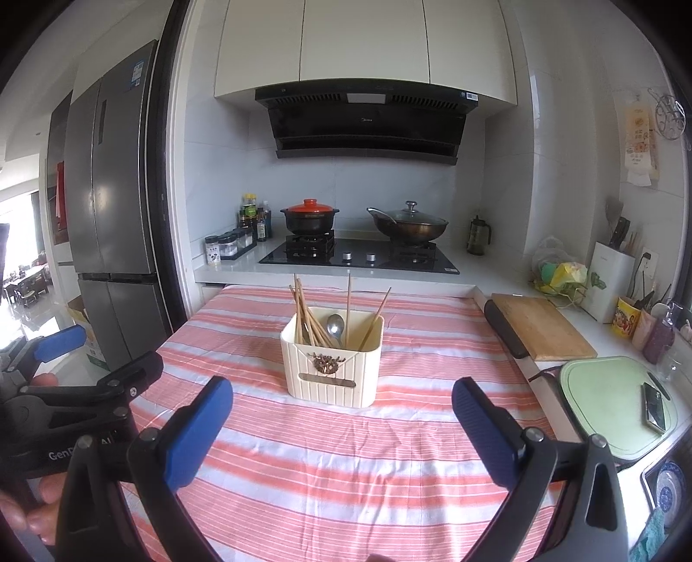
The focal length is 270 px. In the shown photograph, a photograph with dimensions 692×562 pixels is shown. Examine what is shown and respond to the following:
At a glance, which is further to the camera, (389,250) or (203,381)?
(389,250)

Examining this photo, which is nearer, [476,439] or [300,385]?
[476,439]

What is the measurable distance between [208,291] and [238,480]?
0.799m

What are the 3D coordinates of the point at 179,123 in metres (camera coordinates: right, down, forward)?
(-0.550, -0.597, 0.630)

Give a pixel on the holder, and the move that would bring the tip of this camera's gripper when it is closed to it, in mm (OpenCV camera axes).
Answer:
[332,361], offset (-15, 57, 260)

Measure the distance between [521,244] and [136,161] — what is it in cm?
148.3

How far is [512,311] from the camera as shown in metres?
0.591

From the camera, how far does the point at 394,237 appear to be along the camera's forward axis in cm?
99.9

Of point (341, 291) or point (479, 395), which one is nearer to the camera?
point (479, 395)

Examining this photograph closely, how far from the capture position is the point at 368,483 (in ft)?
0.971

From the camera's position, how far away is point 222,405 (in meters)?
0.105

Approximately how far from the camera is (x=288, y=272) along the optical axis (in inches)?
34.31

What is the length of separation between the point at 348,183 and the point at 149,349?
130.1 cm

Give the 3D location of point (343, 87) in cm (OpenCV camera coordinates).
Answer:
(0.7, -78.1, 75.6)

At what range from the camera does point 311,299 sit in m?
0.800

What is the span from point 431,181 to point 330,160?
0.520 m

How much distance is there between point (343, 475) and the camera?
30.7 cm

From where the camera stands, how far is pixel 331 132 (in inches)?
40.01
